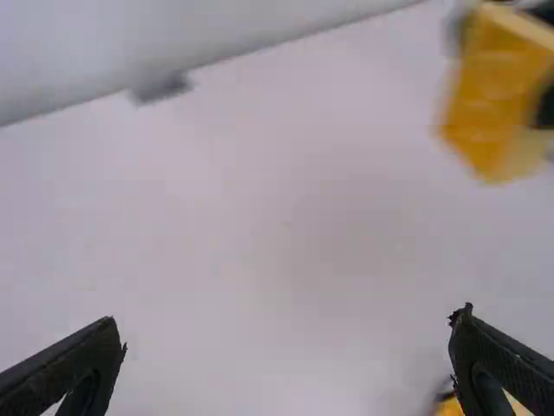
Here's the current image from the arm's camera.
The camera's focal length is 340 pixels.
[INFO] forward reach from the fingertips to the yellow block at x=505, y=71: 5 cm
[INFO] end effector lateral offset to the yellow block at x=505, y=71: 7 cm to the right
[INFO] gripper-frame up/down to the yellow block at x=505, y=71: 7 cm up
